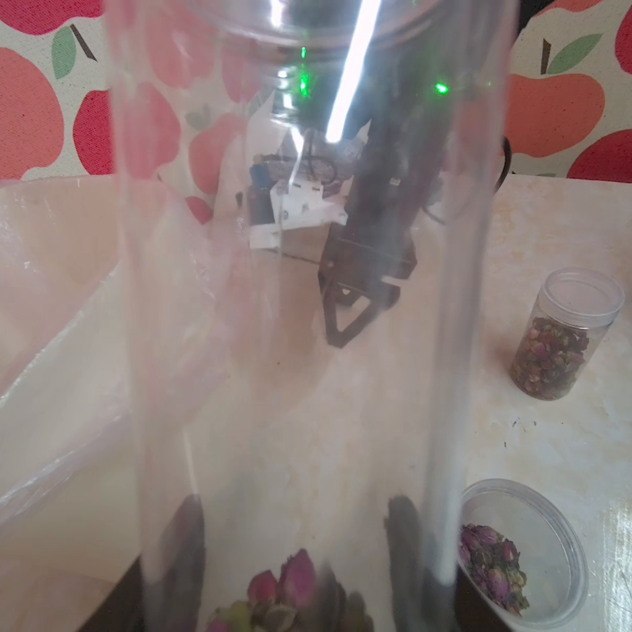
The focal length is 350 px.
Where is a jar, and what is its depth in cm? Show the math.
Location: (581, 299)
Edges: (522, 390), (597, 272)
Span in pixels = sqrt((597 - 522)^2 + (390 - 272)^2) = 140 px
Real span ≈ 12.5 cm
Depth = focal length * real span / span in pixels = 350 * 12.5 / 140 = 31.2 cm
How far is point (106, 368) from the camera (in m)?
0.157
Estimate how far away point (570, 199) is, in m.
0.543
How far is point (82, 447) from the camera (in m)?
0.146
